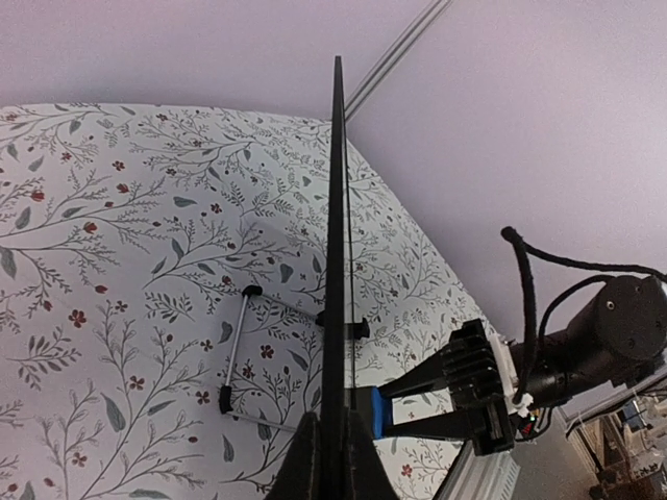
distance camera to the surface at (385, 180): 90.5cm
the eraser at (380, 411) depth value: 23.2cm
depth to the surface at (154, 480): 21.7cm
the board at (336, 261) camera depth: 12.0cm
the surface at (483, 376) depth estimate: 15.4cm
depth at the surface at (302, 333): 41.3cm
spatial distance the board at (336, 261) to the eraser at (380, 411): 16.3cm
